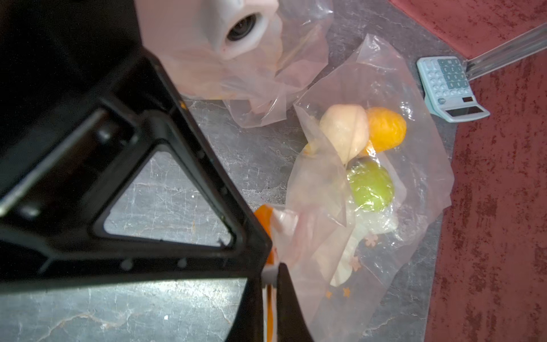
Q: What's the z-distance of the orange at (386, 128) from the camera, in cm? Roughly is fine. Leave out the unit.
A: 29
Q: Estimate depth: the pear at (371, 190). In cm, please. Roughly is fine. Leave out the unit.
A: 30
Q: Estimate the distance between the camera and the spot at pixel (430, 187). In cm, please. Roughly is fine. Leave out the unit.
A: 40
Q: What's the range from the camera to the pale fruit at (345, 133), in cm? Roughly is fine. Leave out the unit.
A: 28
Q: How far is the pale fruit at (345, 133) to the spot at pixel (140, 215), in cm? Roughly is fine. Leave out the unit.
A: 30
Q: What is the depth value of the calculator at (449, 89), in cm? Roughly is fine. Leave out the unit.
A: 41
